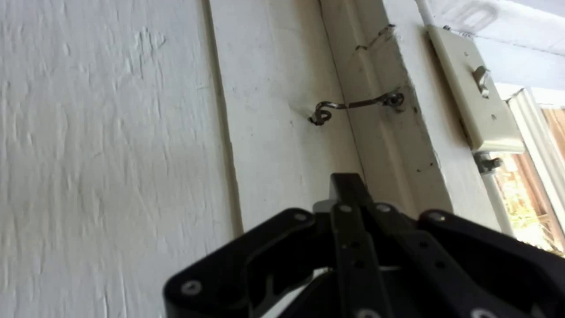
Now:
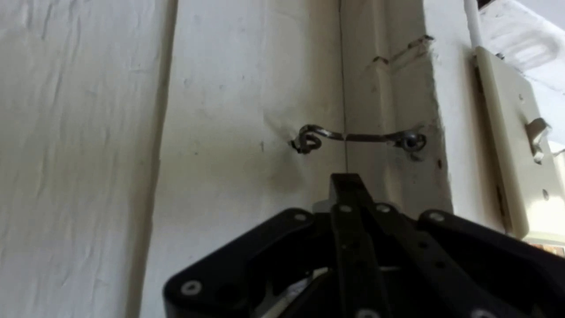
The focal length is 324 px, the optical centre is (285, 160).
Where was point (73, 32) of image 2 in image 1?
[158, 70]
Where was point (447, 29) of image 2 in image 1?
[404, 16]
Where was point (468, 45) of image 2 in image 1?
[422, 24]
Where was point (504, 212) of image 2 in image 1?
[467, 135]
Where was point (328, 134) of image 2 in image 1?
[336, 106]
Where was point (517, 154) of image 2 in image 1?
[469, 95]
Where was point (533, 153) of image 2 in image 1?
[480, 92]
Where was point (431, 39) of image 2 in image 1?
[394, 26]
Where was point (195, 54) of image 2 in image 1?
[234, 69]
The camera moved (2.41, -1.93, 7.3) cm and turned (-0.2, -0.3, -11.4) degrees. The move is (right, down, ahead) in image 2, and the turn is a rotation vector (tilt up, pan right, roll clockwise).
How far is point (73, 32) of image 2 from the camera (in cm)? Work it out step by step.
In image 1: (158, 70)
Lens distortion: small
With the camera's turn undone = (158, 70) rotated by (0.2, 0.3, 11.4) degrees = (180, 46)
Parallax in x = 180 - 73 = 107 px
Pixels from centre = 180 - 285 = -105 px
Depth = (focal length * move right - pixels from centre * move ahead) / parallax = (324 * 2.41 - (-105) * 7.3) / 107 = (780.84 - (-766.5)) / 107 = 1547.34 / 107 = 14.5 cm
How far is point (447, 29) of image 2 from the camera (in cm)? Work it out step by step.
In image 1: (404, 16)
Lens distortion: small
With the camera's turn undone = (404, 16) rotated by (0.2, 0.3, 11.4) degrees = (432, 41)
Parallax in x = 432 - 447 = -15 px
Pixels from centre = 432 - 285 = 147 px
Depth = (focal length * move right - pixels from centre * move ahead) / parallax = (324 * 2.41 - 147 * 7.3) / (-15) = (780.84 - 1073.1) / (-15) = -292.26 / (-15) = 19.5 cm
